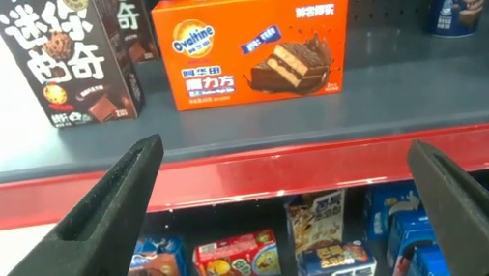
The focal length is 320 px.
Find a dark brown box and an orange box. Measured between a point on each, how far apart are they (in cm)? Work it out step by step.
Dark brown box: at (57, 22), depth: about 26.8 cm
Orange box: at (252, 45), depth: about 29.9 cm
Gap across the image: about 16.6 cm
Depth gap = 29.9 - 26.8 = 3.1 cm
Straight-line distance = sqrt(gap across the image^2 + depth gap^2) = sqrt(16.6^2 + 3.1^2) = 16.9 cm
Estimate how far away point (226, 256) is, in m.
0.60
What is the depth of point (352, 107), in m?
0.32
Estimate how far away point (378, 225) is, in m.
0.67
